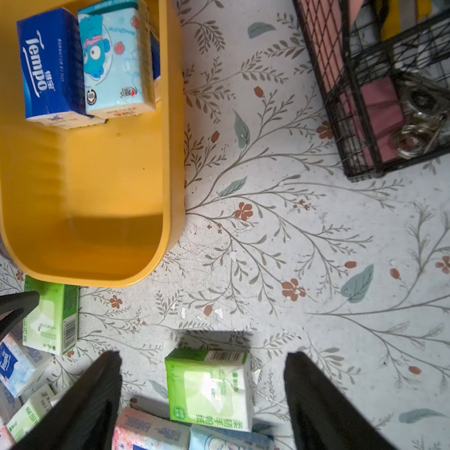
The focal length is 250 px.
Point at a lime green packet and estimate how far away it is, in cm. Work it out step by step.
Position in the image: (207, 375)
Edge pixels: (168, 387), (250, 391)
Size in the image = sqrt((250 - 168)^2 + (391 - 387)^2) = 82 px
Actual size ≈ 7.4 cm
Distance = focal length * actual size / size in the image = 250 * 7.4 / 82 = 22.6 cm
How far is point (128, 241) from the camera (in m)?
0.26
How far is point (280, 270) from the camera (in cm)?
22.4
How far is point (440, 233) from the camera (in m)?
0.19
